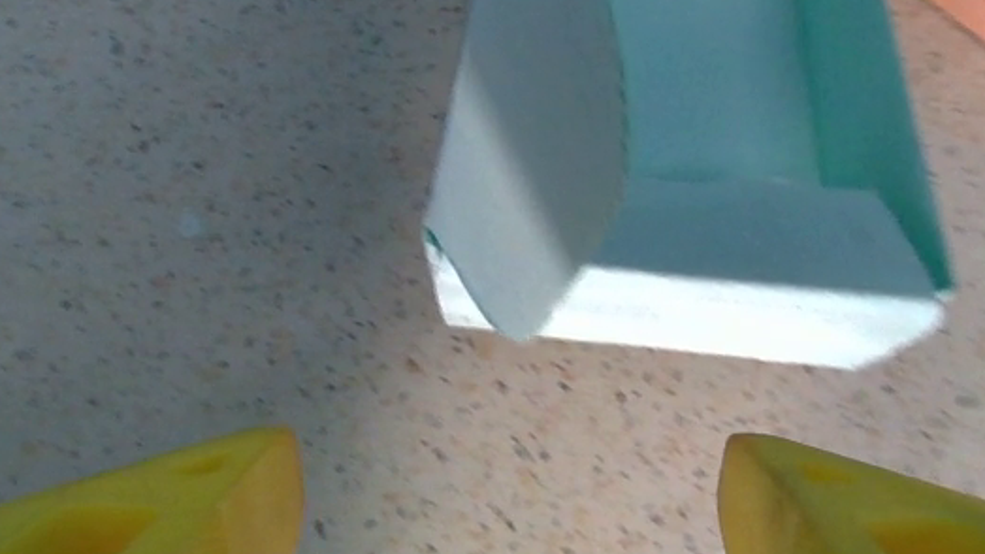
| the paper box near (680, 166) depth along approach from the gripper tips | 5.4 inches |
